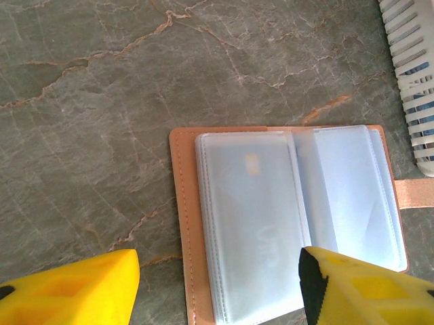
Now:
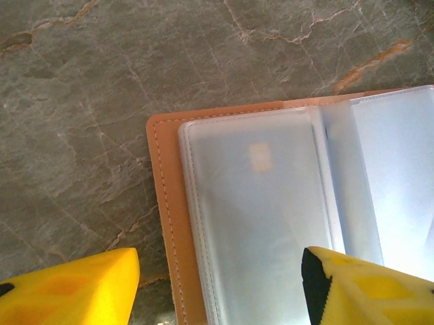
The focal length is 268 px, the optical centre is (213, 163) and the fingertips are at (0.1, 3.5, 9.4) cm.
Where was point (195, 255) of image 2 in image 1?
[203, 236]
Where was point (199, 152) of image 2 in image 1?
[210, 156]
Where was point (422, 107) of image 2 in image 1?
[360, 139]
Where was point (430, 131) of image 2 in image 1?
[365, 156]
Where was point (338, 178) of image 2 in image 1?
[305, 184]
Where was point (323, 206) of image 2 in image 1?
[295, 204]
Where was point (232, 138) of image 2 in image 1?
[233, 148]
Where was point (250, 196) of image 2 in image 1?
[245, 192]
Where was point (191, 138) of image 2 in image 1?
[206, 145]
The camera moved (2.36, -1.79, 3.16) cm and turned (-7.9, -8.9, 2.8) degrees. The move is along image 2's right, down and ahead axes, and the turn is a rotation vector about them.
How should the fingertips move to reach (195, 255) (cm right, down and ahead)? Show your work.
Same point in image 1: (203, 236)
Lens distortion: small
With the camera's turn undone = (203, 236) rotated by (7.9, 8.9, -2.8) degrees = (247, 197)
Disparity in y = 197 - 255 = -58 px
Pixels from centre = 197 - 163 = 34 px
Depth = (focal length × move down - pixels from centre × move ahead) / disparity = (268 × (-1.79) - 34 × 3.16) / (-58) = (-479.72 - 107.44) / (-58) = -587.16 / (-58) = 10.1 cm
Right of the camera = (x - centre x) × depth / focal length = (195 - 213) × 10.1 / 268 = -0.7 cm
Down from the camera = (y - centre y) × depth / focal length = (255 - 163) × 10.1 / 268 = 3.5 cm
From the fingertips = (right, down, depth) - fingertips = (-0.7, 3.5, 10.1) - (0.1, 3.5, 9.4) = (-0.8, 0.0, 0.7) cm
Between the fingers? maybe
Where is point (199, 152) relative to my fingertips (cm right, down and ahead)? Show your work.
Same point in image 1: (210, 156)
Lens distortion: small
With the camera's turn undone = (210, 156) rotated by (7.9, 8.9, -2.8) degrees = (251, 117)
Disparity in x = 251 - 199 = 52 px
Pixels from centre = 251 - 213 = 38 px
Depth = (focal length × move right - pixels from centre × move ahead) / disparity = (268 × 2.36 - 38 × 3.16) / 52 = (632.48 - 120.08) / 52 = 512.4 / 52 = 9.9 cm
Right of the camera = (x - centre x) × depth / focal length = (199 - 213) × 9.9 / 268 = -0.5 cm
Down from the camera = (y - centre y) × depth / focal length = (152 - 163) × 9.9 / 268 = -0.4 cm
From the fingertips = (right, down, depth) - fingertips = (-0.5, -0.4, 9.9) - (0.1, 3.5, 9.4) = (-0.6, -3.9, 0.5) cm
Between the fingers? no
